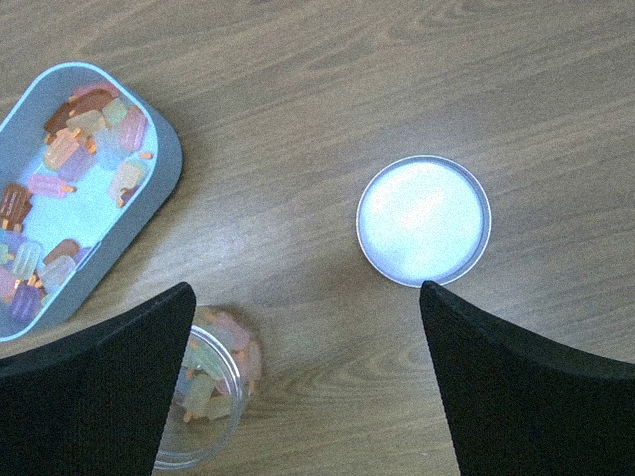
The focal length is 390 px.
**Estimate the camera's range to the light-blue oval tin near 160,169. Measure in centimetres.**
24.5

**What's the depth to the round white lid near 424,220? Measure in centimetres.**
26.0

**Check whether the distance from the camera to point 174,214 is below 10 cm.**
No.

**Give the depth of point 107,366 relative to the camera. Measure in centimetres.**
9.0

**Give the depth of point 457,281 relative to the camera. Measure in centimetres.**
26.0

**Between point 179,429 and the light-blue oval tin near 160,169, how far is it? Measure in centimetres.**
18.8

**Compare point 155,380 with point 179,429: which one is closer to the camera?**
point 155,380

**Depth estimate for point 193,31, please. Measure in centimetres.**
27.9

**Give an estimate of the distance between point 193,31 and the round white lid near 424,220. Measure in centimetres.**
21.2

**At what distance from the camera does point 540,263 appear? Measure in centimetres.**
25.5

